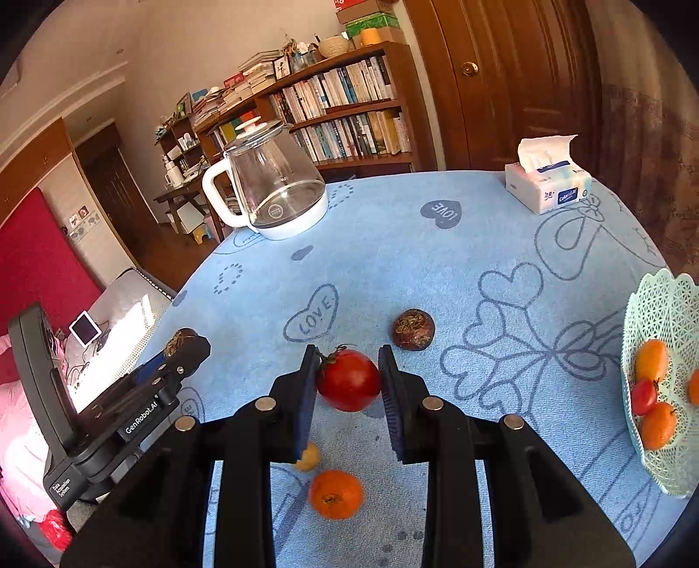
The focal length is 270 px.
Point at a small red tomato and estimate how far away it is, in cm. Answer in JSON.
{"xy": [348, 381], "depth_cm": 10.9}
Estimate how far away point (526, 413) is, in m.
0.157
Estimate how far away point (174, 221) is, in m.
2.791
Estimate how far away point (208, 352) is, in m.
0.188
